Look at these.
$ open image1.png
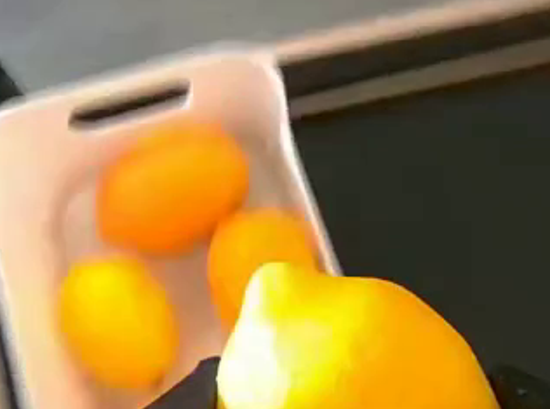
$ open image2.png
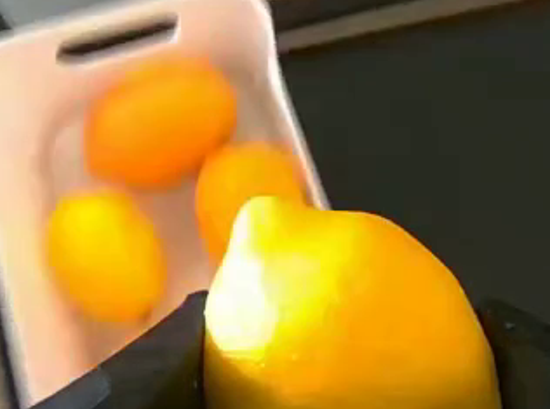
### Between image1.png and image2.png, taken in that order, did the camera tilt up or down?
down

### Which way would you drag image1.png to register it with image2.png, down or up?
up

